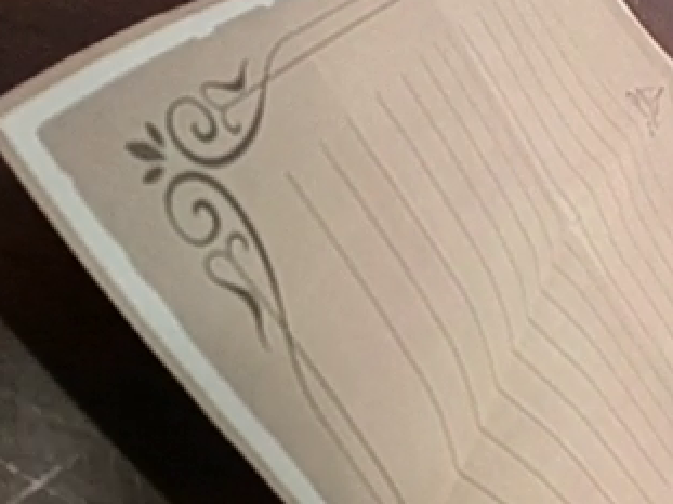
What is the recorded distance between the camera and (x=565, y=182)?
0.644ft

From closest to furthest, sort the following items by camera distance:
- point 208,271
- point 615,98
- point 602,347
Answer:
point 208,271
point 602,347
point 615,98

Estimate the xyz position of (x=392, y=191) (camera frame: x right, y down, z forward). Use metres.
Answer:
(0.010, -0.011, 0.135)

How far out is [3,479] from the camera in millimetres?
90

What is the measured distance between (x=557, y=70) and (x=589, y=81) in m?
0.019

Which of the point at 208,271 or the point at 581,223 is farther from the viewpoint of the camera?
the point at 581,223

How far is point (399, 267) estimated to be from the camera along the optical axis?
129mm

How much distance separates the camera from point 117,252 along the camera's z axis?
0.086 m

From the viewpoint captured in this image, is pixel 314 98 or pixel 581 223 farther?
pixel 581 223

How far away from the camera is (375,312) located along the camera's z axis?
11.9cm

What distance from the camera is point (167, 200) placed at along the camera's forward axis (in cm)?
9.3

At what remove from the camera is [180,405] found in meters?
0.110

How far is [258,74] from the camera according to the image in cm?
11.5

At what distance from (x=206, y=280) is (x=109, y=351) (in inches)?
0.93

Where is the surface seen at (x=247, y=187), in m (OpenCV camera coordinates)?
(-0.013, -0.009, 0.105)

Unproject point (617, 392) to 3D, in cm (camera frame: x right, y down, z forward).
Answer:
(7.3, 3.5, 17.7)

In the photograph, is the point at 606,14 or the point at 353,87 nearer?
the point at 353,87

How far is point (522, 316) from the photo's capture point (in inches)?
6.42

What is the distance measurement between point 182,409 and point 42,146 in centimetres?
4.8

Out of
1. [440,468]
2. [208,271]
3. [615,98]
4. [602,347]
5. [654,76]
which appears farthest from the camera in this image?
[654,76]

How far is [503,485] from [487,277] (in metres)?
0.045

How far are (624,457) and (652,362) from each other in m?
0.044

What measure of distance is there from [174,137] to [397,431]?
0.058m
